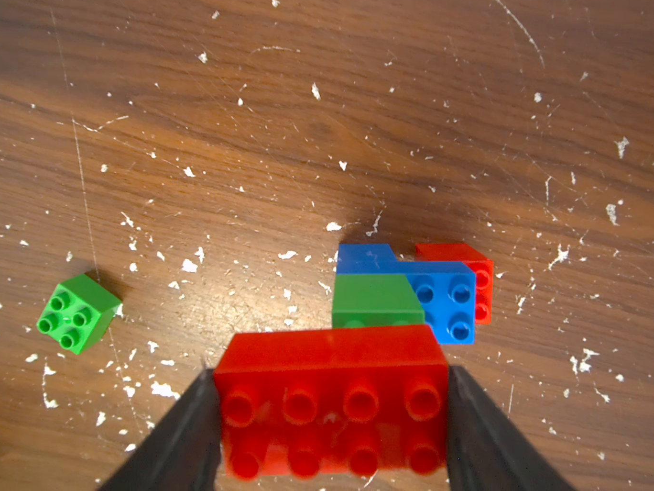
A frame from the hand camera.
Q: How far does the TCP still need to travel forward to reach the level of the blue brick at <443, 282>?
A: 2.0 in or so.
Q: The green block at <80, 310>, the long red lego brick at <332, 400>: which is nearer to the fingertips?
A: The long red lego brick is the closer one.
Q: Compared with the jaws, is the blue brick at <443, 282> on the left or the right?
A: Right, as far as I can tell.
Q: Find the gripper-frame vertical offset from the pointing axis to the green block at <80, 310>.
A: Move 2.1 in down.
